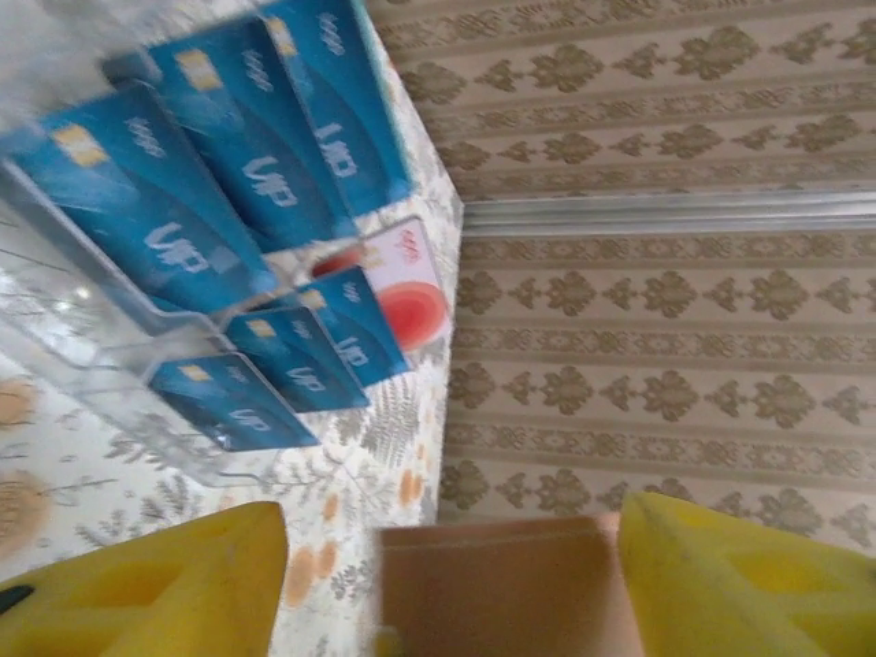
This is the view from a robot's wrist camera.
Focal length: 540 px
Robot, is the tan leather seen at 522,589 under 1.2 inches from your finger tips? yes
